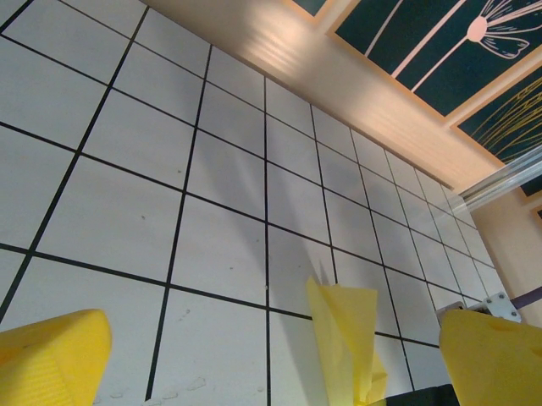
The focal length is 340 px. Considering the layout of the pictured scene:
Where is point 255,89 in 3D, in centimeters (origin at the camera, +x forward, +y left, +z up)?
(52.4, 2.2, 18.2)

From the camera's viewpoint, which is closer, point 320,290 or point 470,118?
point 320,290

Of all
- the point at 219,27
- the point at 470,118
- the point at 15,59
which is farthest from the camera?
the point at 470,118

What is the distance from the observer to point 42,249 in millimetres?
236

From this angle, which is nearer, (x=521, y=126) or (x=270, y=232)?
(x=270, y=232)

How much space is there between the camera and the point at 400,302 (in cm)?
45.1

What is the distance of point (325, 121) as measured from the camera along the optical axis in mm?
610

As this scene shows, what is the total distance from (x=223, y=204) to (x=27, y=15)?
27.6 cm

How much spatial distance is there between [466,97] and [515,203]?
32.4 centimetres

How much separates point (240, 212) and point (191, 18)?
33.9 cm

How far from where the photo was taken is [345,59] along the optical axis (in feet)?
1.887

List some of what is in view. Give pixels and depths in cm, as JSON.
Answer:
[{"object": "paper", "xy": [347, 338], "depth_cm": 30.3}]

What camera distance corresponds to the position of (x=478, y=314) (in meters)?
0.085

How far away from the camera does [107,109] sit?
33.5 centimetres

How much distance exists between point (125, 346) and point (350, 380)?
0.190m

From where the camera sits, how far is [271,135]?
48.1cm

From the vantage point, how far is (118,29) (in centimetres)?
40.9

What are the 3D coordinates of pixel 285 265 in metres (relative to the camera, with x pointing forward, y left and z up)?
(0.365, -0.018, -0.065)
